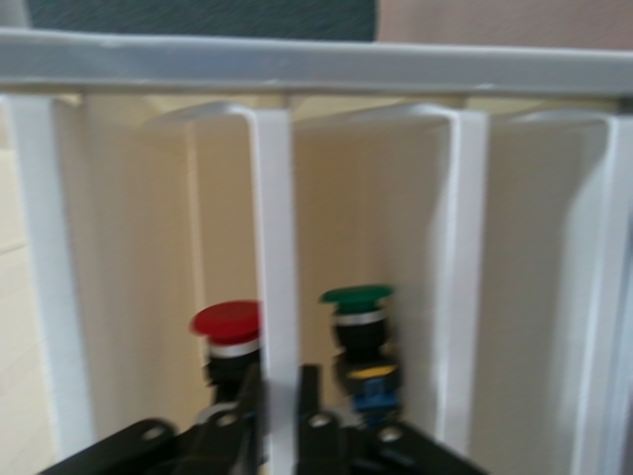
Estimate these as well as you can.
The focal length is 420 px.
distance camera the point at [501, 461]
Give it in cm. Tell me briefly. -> 23.6 centimeters.
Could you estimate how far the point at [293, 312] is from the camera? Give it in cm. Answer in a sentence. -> I'd estimate 14.0 centimeters.
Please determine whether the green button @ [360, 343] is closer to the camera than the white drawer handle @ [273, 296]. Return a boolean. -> false
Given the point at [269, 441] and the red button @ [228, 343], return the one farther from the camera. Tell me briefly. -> The red button @ [228, 343], I'd say.
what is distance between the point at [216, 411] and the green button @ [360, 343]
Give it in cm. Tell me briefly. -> About 11.7 centimeters apart.
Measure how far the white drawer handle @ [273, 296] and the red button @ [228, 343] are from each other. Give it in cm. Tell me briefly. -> Looks like 7.9 centimeters.
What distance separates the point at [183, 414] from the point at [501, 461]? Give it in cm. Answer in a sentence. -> It's about 19.0 centimeters.
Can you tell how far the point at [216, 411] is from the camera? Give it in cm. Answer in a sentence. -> It's 12.1 centimeters away.
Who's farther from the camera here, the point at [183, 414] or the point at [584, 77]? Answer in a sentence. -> The point at [183, 414] is farther.
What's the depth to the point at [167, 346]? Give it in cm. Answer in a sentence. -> I'd estimate 23.0 centimeters.
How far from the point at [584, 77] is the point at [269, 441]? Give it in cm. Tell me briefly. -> Roughly 16.5 centimeters.
